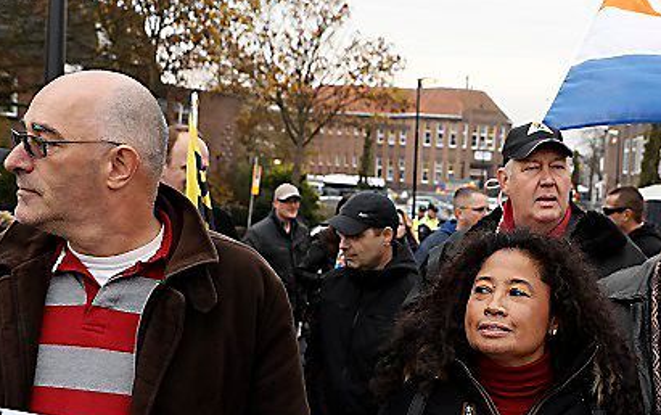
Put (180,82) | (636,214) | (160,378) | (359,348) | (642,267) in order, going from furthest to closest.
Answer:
(180,82) → (636,214) → (359,348) → (642,267) → (160,378)

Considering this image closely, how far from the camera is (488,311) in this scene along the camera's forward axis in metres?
3.22

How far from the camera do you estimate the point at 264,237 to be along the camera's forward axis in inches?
423

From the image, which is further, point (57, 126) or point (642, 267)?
point (642, 267)

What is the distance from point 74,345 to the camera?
2.99 m

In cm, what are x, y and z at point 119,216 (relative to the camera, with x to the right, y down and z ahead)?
(-53, 2, 303)

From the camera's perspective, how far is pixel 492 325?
3.18 metres

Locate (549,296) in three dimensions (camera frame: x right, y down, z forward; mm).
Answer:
(631, 258, 3295)

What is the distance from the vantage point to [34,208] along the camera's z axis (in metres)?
2.96

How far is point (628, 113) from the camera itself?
410 cm

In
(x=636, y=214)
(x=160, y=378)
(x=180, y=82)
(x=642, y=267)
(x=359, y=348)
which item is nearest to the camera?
(x=160, y=378)

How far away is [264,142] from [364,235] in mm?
42159

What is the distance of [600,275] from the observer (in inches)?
190

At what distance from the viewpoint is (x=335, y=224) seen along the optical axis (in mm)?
6308

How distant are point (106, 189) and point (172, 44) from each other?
21494 millimetres

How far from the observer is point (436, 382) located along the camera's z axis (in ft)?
10.7

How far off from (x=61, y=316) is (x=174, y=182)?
3148mm

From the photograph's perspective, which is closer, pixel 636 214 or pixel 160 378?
pixel 160 378

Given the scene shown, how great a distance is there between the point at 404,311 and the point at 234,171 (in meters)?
35.5

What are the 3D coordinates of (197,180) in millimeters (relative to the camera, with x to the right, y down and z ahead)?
(-918, -182, 8225)

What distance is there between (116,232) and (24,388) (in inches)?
17.4

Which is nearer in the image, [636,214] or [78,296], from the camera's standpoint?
[78,296]

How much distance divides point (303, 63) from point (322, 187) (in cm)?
2707
